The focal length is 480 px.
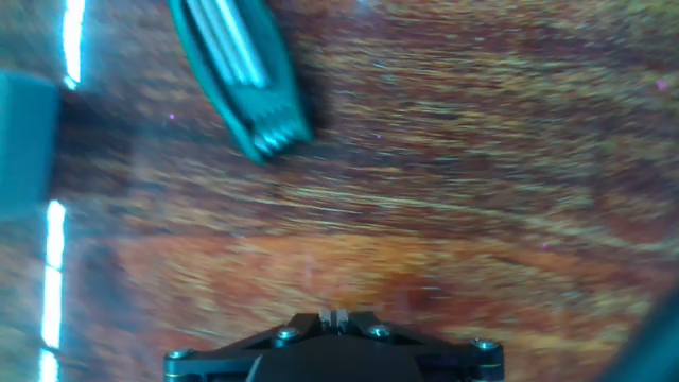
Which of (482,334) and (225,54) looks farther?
(482,334)

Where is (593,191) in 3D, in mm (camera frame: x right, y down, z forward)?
(135, 3, 258)

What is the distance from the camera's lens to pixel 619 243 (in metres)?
0.260

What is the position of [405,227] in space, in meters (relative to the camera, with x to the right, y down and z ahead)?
(0.035, 0.023, 0.265)

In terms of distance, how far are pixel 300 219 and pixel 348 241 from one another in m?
0.029

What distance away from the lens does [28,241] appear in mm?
274

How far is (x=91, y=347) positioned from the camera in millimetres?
278

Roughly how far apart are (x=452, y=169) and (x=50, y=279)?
0.774ft

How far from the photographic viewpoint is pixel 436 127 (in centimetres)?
25.9

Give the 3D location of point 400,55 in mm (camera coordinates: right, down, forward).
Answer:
(31, -70, 256)

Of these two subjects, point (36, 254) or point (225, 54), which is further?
point (36, 254)

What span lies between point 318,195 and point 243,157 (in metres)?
0.047

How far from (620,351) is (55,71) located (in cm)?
34.7

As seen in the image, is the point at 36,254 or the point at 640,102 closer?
the point at 640,102

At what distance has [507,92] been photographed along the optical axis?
256 millimetres

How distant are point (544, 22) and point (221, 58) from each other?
169mm

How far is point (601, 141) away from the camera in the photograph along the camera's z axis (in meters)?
0.256

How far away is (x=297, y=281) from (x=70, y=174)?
140mm

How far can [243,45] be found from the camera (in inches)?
9.42

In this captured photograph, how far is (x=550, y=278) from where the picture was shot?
264 millimetres

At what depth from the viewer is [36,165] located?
25.9cm
